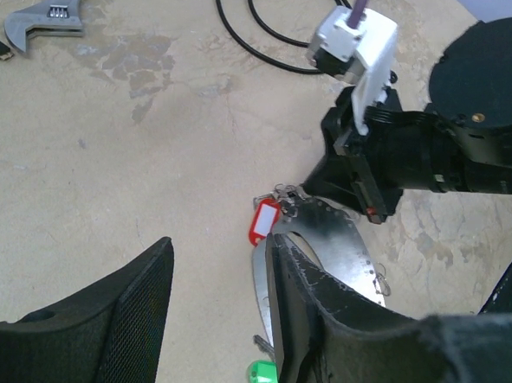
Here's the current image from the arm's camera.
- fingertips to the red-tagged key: 20.9 cm
